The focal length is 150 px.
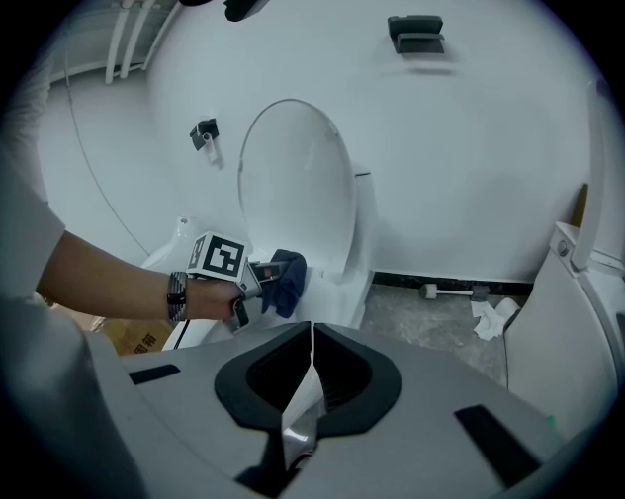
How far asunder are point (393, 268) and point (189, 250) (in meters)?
1.362

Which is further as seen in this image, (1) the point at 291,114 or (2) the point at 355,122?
(2) the point at 355,122

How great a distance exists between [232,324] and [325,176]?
329 millimetres

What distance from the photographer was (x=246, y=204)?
43.2cm

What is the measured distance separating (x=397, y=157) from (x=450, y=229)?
360mm

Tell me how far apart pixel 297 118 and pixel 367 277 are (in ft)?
1.327

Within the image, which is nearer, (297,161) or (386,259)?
(297,161)

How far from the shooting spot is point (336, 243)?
336 millimetres

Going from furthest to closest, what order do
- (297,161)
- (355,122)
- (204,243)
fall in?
(355,122)
(297,161)
(204,243)

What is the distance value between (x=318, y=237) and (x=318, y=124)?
25.0 centimetres

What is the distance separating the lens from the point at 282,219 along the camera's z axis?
39.3 cm

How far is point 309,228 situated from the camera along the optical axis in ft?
1.186

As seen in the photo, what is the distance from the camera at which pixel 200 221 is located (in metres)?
1.303

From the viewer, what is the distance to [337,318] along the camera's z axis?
234 millimetres

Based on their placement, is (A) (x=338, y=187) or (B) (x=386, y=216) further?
(B) (x=386, y=216)

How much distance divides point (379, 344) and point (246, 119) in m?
0.934

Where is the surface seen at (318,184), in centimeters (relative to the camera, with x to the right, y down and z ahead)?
(1.4, -14.1, 30.7)

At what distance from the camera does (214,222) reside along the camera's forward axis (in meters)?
1.182

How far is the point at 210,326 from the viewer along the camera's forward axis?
29.3 cm

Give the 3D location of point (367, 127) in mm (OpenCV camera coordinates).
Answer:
(193, -430, 424)

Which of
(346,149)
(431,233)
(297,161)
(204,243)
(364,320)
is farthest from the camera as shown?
(364,320)

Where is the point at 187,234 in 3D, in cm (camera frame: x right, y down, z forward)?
(-94.0, -11.1, 93.2)

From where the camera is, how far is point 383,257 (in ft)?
2.252
